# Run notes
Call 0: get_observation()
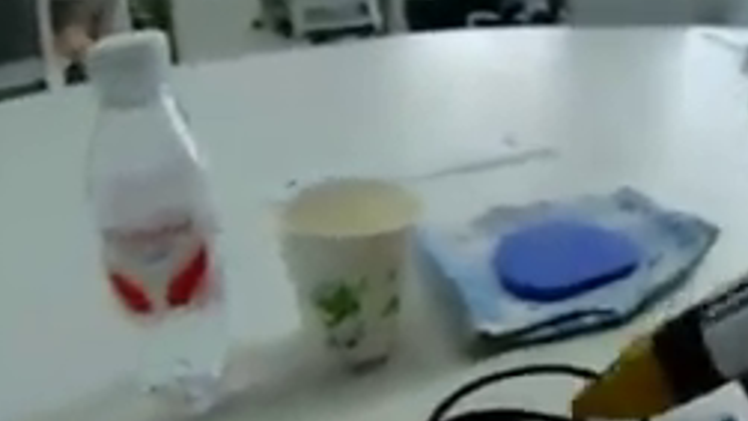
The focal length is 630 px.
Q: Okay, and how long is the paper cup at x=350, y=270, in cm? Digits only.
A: 9.9
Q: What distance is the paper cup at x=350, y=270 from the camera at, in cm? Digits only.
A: 29.4
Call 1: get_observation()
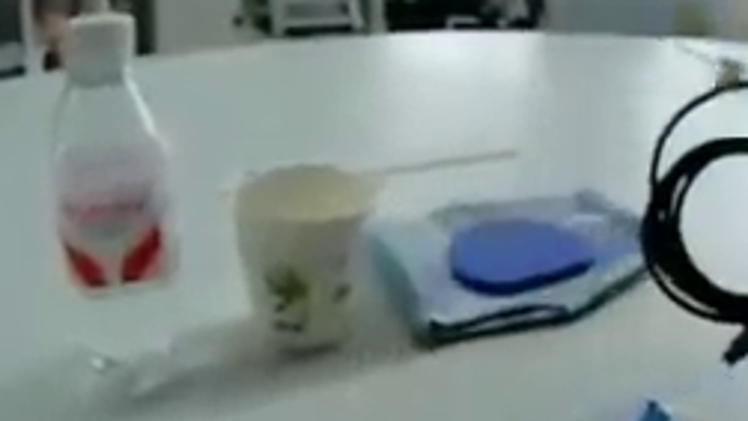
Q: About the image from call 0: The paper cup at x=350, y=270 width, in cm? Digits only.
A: 6.0
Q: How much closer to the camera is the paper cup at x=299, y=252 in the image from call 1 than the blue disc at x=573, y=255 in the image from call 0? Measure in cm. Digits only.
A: 11.2
